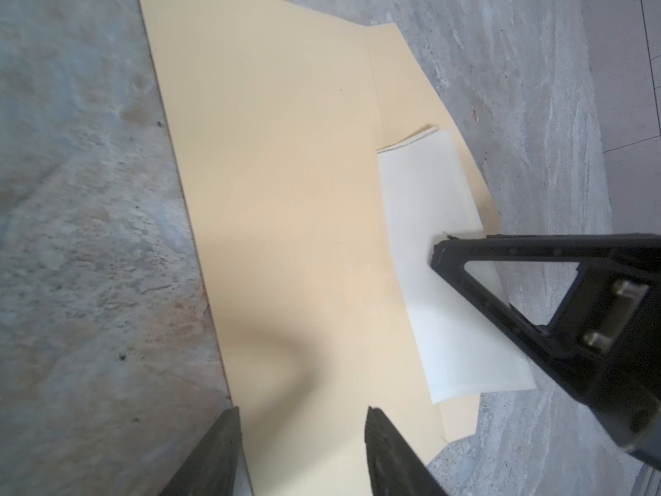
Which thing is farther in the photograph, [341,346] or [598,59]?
[598,59]

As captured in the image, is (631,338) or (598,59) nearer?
(631,338)

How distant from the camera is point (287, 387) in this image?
10.6 centimetres

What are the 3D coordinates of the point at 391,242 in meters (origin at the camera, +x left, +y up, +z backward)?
(-0.031, 0.002, -0.149)

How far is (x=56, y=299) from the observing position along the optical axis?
68 millimetres

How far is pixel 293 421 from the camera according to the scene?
0.346 ft

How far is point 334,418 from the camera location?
0.117 metres

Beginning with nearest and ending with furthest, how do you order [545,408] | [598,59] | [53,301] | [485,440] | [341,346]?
1. [53,301]
2. [341,346]
3. [485,440]
4. [545,408]
5. [598,59]

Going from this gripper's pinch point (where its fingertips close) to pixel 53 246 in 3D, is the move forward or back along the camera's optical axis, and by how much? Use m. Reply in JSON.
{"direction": "back", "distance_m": 0.021}

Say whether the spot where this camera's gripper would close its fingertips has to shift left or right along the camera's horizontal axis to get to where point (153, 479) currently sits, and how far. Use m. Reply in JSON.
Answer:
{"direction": "left", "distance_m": 0.044}

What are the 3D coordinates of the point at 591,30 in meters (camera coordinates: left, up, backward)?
(-0.388, 0.304, -0.480)

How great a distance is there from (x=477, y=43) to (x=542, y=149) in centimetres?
12.5

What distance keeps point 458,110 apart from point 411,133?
0.216 ft

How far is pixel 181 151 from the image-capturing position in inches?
3.67

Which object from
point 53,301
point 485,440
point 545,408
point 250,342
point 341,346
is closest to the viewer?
point 53,301

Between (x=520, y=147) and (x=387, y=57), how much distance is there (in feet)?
0.551

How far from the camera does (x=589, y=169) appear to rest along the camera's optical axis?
1.253 ft

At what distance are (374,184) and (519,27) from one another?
0.267m

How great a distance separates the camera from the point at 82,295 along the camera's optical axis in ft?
0.236

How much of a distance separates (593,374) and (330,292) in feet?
0.347

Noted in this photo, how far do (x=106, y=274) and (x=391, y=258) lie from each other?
121 mm

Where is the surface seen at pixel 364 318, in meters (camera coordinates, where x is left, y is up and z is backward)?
(-0.016, -0.032, -0.133)

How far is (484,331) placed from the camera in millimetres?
152

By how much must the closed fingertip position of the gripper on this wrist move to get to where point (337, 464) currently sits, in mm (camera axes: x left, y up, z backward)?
(-13, -31, -25)

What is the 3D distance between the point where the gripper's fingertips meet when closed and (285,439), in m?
0.020

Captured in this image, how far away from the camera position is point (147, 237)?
0.084 m

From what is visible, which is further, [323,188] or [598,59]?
[598,59]
